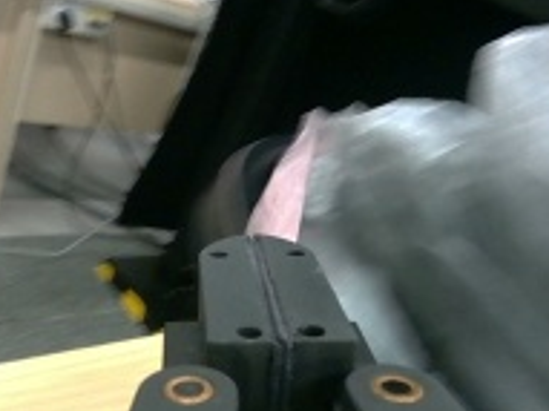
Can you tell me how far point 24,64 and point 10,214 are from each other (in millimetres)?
505

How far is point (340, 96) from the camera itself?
4.799ft

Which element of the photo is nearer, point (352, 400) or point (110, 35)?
point (352, 400)

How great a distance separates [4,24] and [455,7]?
1.00 metres

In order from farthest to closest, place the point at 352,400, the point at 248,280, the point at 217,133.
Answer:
the point at 217,133 → the point at 248,280 → the point at 352,400

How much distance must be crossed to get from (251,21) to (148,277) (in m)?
0.77

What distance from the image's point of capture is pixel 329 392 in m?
0.08

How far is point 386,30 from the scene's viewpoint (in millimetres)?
1386

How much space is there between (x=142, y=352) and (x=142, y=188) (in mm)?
1160

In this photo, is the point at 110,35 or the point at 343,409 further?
the point at 110,35

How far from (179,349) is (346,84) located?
1.40m

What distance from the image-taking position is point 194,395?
0.231 feet

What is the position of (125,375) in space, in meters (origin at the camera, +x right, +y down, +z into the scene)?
(-0.121, 0.137, 0.487)

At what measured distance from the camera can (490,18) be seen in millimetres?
1266

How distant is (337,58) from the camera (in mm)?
1457

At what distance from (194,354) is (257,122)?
1.48m

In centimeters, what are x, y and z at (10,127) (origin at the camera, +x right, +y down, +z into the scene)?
(-69.5, -20.5, 158.5)

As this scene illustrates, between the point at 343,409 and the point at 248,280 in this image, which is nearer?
the point at 343,409

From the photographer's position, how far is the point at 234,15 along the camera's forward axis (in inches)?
57.57

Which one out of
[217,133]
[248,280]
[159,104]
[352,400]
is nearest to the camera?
[352,400]

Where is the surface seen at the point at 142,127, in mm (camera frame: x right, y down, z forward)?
(-397, -230, 1845)

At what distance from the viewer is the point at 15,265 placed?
5.215ft

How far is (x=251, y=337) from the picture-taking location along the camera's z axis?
0.09 meters
